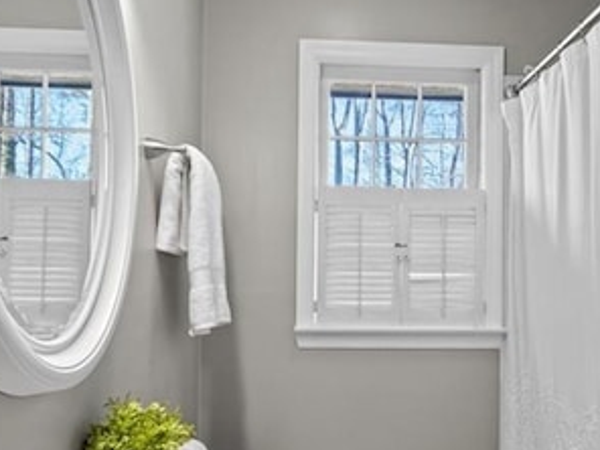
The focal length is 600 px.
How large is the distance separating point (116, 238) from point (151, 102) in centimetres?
50

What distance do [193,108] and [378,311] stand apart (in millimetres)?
935

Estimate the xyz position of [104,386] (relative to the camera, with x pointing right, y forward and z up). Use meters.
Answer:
(-0.38, 1.16, -0.32)

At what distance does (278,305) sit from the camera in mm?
2130

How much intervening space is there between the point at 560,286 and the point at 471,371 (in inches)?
22.5

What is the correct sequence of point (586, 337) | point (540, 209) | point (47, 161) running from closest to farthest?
point (47, 161) → point (586, 337) → point (540, 209)

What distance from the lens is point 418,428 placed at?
206cm

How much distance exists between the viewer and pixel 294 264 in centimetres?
215

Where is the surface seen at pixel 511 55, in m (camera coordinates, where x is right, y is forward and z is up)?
(0.78, 2.27, 0.61)

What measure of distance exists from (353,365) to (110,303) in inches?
46.7

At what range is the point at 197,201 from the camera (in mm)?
1616

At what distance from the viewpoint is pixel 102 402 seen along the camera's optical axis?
1139mm

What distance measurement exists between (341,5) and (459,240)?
0.95 meters

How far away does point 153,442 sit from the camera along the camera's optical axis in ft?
3.41

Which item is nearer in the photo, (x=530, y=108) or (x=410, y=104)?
(x=530, y=108)

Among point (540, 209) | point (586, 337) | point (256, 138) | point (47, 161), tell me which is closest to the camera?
point (47, 161)

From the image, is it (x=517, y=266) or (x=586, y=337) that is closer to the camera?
(x=586, y=337)

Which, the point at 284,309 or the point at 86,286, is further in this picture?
the point at 284,309

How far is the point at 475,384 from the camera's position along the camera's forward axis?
2.09 meters

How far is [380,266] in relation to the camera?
2149 mm

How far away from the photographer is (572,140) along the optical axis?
5.38 feet

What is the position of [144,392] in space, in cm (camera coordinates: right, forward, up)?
(-37, 142, -41)

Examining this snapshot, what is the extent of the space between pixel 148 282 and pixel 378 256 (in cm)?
94
